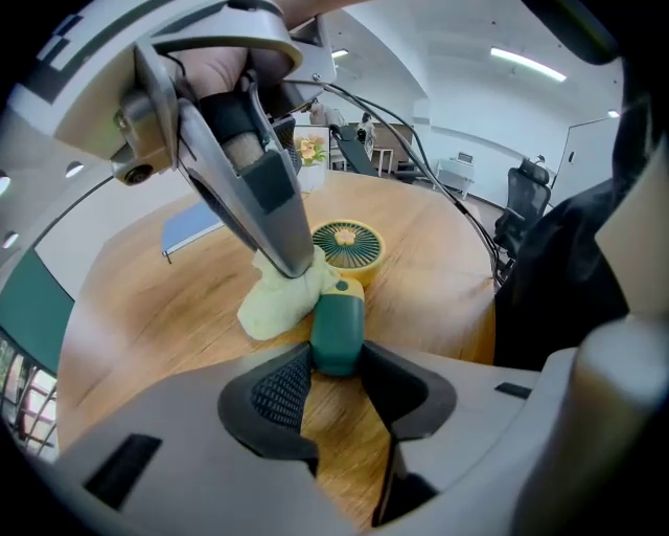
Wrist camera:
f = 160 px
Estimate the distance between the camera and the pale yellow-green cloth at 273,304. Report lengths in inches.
4.0

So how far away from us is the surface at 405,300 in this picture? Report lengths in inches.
5.9

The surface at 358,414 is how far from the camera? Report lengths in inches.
3.2

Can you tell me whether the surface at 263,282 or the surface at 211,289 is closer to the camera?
surface at 263,282

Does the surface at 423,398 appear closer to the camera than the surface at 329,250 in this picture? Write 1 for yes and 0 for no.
1

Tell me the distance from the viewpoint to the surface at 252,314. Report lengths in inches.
3.9

